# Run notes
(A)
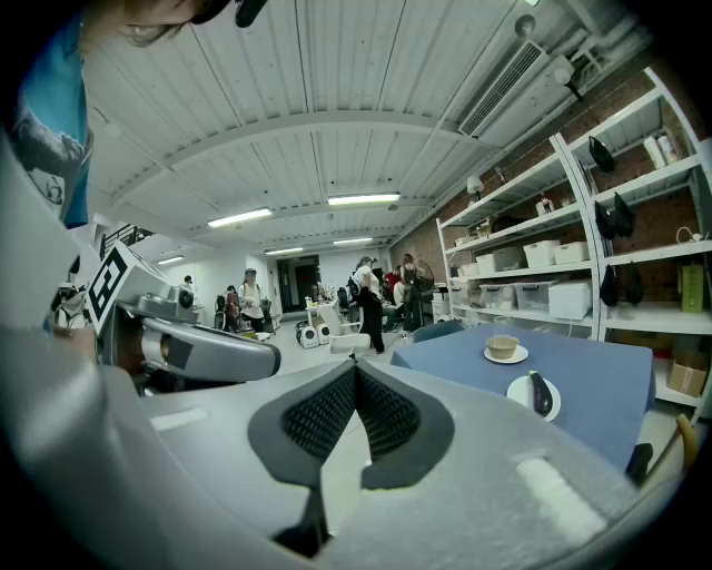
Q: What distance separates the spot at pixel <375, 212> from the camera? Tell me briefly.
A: It's roughly 3.94 m from the lens.
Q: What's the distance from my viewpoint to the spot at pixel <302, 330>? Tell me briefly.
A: Estimated at 3.09 m.
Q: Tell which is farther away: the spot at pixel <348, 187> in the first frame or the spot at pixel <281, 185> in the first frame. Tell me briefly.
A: The spot at pixel <348, 187> in the first frame is further.
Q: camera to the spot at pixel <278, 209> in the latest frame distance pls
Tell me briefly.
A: That's 3.01 m.
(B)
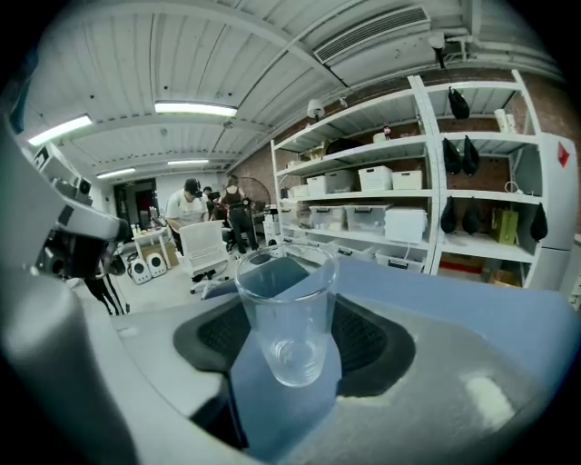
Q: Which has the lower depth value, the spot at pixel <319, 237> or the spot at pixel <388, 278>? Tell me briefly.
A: Should be the spot at pixel <388, 278>.
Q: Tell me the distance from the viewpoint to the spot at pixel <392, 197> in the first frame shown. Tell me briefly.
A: Roughly 2.55 m from the viewpoint.
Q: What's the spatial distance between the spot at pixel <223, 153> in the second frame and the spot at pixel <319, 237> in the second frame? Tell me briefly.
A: They're about 4.15 m apart.
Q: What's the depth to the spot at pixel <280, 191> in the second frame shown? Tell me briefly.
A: The spot at pixel <280, 191> in the second frame shown sits about 2.11 m away.
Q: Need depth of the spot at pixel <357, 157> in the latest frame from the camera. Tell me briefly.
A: The camera is 1.30 m from the spot at pixel <357, 157> in the latest frame.
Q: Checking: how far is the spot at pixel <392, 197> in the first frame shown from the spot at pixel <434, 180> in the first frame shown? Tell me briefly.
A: ~1.04 m
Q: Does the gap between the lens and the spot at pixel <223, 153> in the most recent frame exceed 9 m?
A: no
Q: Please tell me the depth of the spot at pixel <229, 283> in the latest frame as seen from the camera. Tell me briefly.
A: Approximately 0.32 m.
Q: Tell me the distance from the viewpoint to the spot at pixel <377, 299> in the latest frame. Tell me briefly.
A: Roughly 0.25 m.
